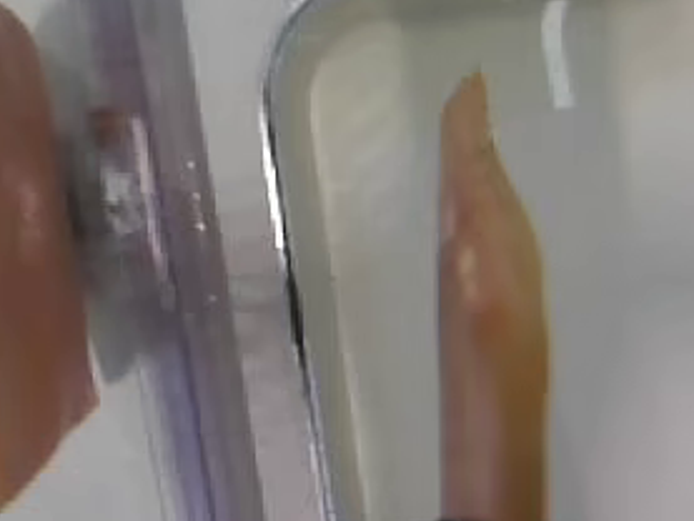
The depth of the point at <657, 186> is 28.3 centimetres.
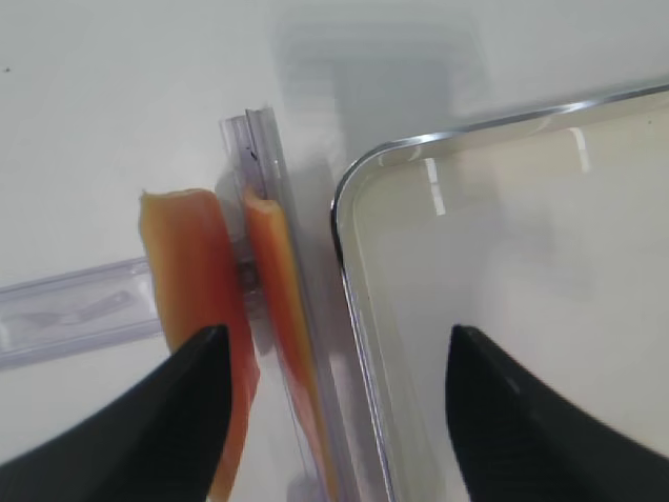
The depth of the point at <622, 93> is 19.9 centimetres.
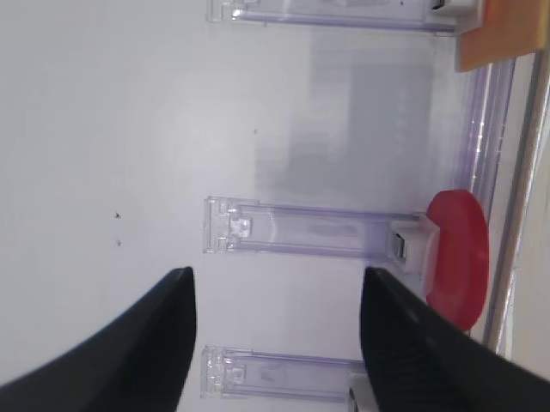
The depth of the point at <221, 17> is 26.5 centimetres.
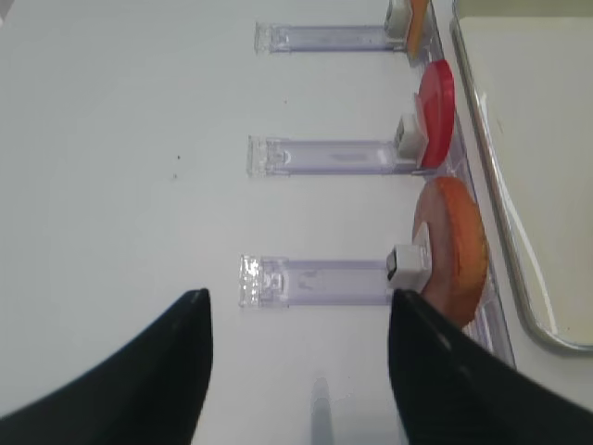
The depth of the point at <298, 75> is 44.8 centimetres.
